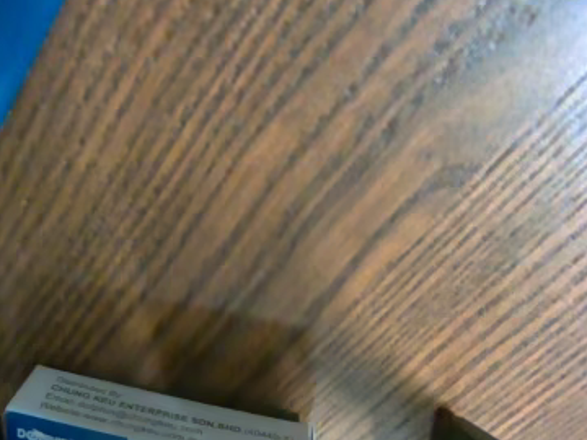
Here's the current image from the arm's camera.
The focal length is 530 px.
**Compute the depth of the point at (566,237) in camera coordinates. Use m. Round it.**
0.09

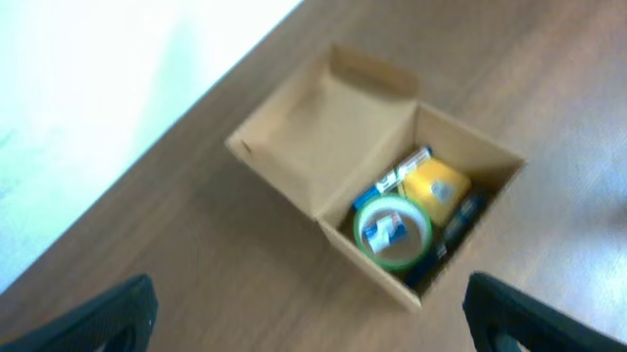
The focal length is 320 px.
**Compute the depth of the point at (462,231) in camera coordinates. Use m. Round it.**
0.36

